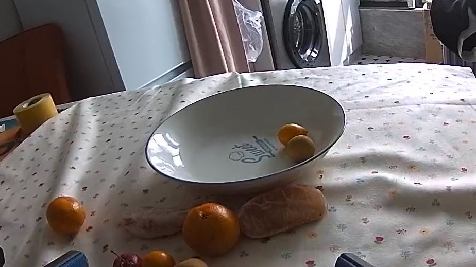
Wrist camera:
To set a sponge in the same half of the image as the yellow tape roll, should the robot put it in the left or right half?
Left.
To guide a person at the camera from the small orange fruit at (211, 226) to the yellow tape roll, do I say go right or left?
Left.
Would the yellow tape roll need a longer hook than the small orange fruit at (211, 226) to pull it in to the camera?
Yes.
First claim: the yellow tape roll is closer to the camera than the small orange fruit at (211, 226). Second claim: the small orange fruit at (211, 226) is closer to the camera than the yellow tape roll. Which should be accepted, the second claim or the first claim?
The second claim.
